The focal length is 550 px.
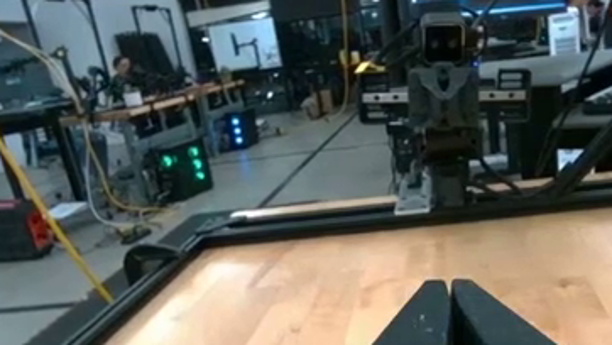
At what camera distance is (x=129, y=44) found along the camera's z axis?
5.35 m

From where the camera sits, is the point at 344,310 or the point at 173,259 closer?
the point at 344,310

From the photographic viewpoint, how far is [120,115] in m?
4.89

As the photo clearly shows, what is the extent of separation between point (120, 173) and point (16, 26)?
168.6cm

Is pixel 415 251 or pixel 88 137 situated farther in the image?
pixel 88 137

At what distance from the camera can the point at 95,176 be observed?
501.5cm

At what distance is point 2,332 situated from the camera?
2.92 metres

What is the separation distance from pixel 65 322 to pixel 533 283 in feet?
9.26

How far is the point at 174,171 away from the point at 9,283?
5.714 feet

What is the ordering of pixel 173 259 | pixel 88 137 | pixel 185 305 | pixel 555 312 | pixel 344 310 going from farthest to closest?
pixel 88 137
pixel 173 259
pixel 185 305
pixel 344 310
pixel 555 312

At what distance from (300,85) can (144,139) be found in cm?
171.5

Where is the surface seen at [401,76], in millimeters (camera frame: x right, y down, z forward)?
(113, -111, 640)

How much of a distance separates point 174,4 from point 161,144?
1603 millimetres

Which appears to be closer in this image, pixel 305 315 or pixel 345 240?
pixel 305 315

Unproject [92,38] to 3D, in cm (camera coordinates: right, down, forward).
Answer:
(-187.0, -118.6, 541.2)

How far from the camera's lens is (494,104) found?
1.871ft

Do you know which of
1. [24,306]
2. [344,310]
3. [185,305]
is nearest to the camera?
[344,310]

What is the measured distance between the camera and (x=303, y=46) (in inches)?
232.45

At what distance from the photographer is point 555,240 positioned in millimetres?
611

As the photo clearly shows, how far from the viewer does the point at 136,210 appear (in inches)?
187.41

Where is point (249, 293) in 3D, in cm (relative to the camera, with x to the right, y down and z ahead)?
(-6.2, 13.8, 63.5)

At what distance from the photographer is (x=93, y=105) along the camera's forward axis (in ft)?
15.64

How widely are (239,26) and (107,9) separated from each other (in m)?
1.23
